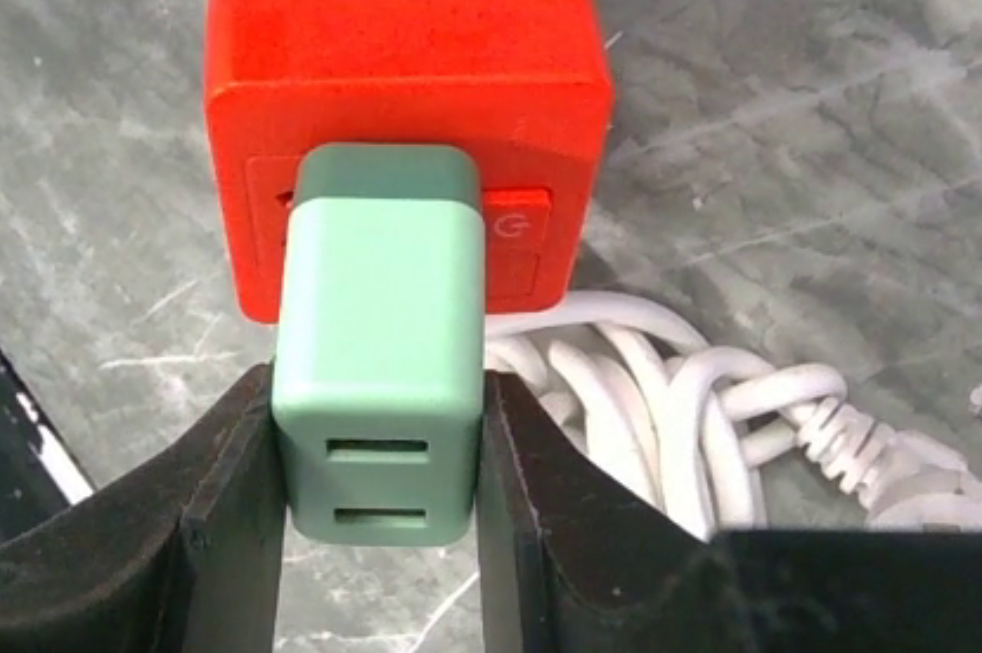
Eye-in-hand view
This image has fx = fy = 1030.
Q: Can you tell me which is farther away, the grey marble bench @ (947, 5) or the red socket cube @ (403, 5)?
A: The grey marble bench.
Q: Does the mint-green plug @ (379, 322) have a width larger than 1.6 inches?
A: No.
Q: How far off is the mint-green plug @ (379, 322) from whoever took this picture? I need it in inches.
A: 5 inches.
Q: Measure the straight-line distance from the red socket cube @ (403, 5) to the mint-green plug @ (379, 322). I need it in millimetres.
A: 52 millimetres.
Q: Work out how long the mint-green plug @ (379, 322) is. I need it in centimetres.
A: 5 centimetres.
